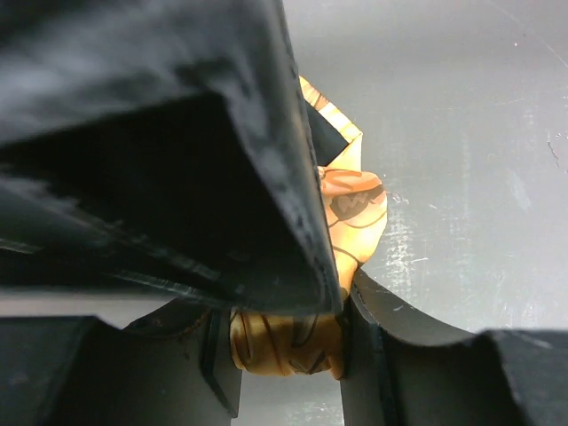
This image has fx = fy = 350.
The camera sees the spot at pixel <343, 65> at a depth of 5.9 inches.
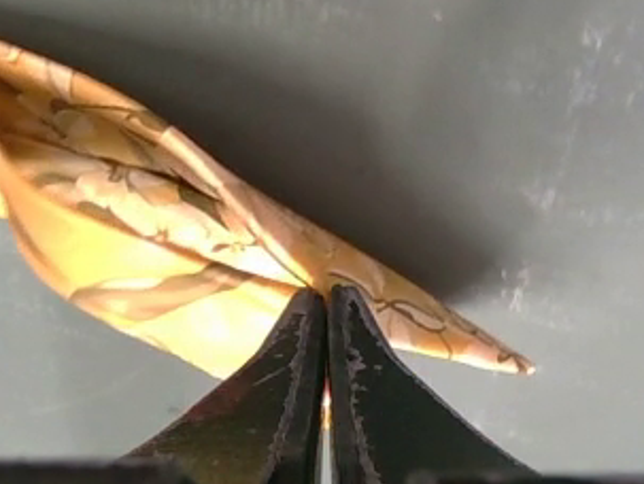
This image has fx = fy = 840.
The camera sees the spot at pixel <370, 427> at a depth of 3.4 inches.
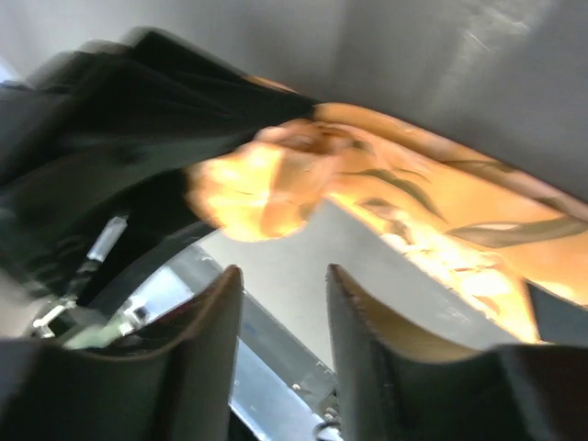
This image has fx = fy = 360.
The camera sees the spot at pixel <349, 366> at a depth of 3.9 inches.
